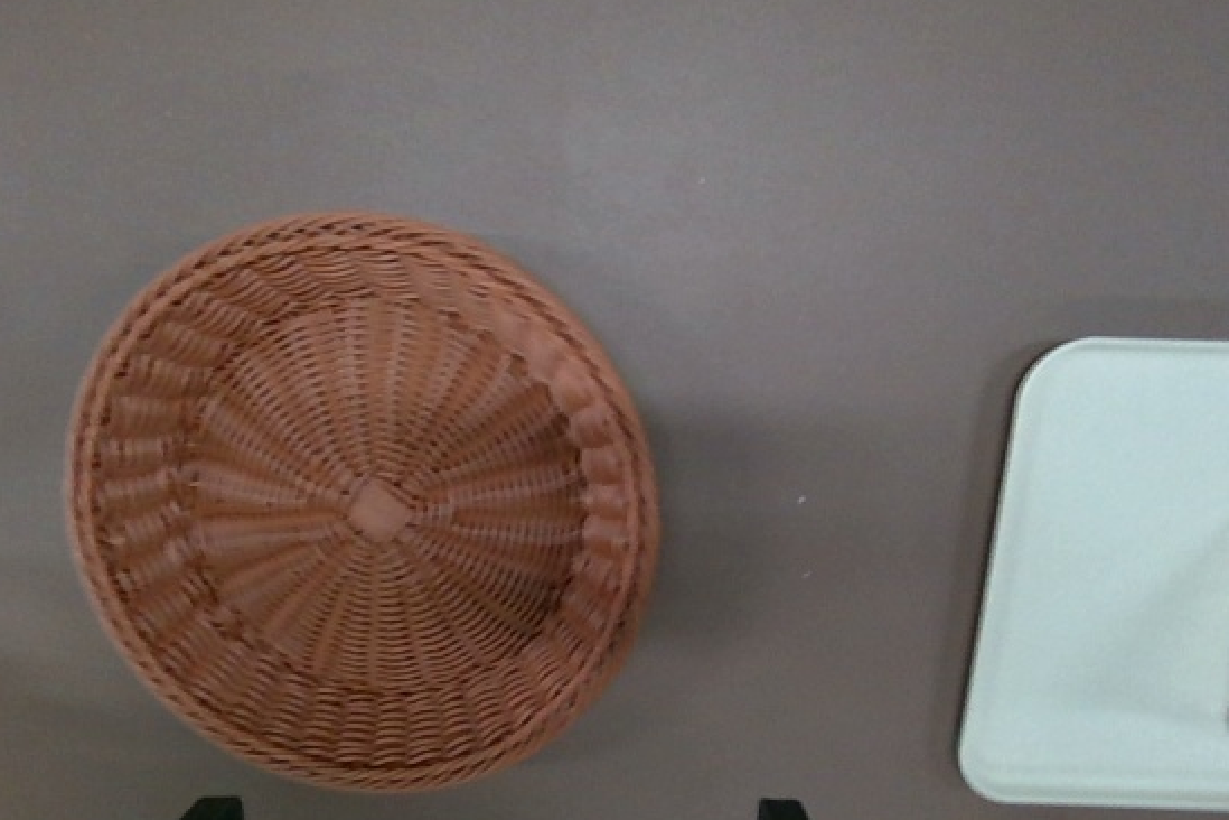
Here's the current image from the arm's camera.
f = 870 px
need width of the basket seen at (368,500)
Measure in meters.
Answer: Somewhere near 0.290 m.
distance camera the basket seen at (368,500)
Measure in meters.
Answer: I'd estimate 0.466 m.
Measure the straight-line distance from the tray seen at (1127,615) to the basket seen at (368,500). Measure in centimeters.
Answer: It's about 42.3 cm.
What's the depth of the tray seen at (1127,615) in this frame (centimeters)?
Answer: About 48.0 cm.
